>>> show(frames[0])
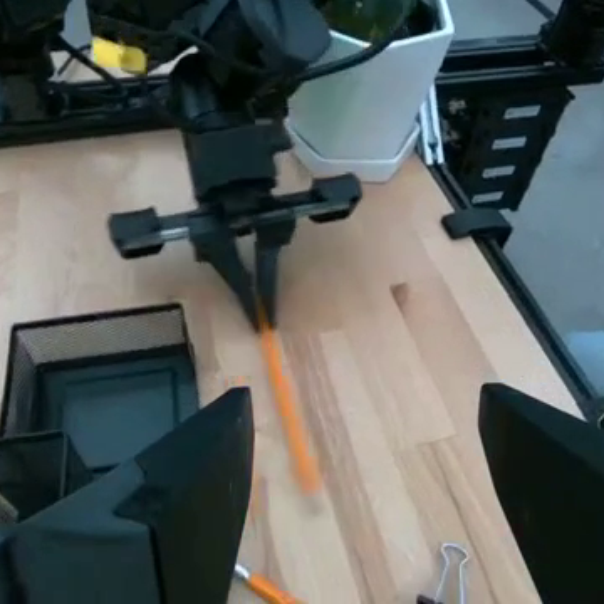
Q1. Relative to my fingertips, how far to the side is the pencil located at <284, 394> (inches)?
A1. Left by 1.2 in.

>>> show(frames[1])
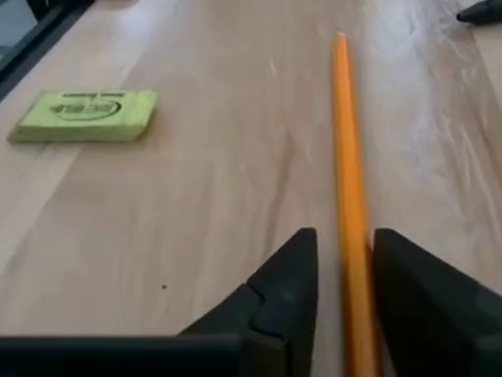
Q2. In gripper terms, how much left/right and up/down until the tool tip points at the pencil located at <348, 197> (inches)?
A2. Right by 0.1 in, up by 0.3 in.

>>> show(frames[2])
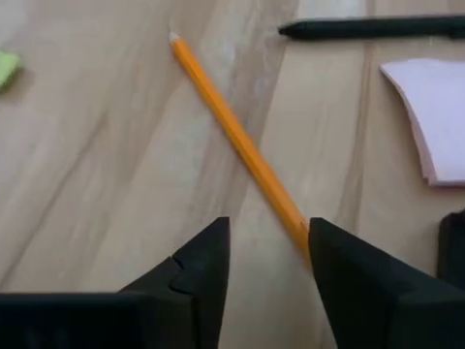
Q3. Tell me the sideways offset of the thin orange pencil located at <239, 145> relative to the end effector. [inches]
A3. Left by 0.4 in.

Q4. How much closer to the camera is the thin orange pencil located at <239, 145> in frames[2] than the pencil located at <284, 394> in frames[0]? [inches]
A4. 9.0 in.

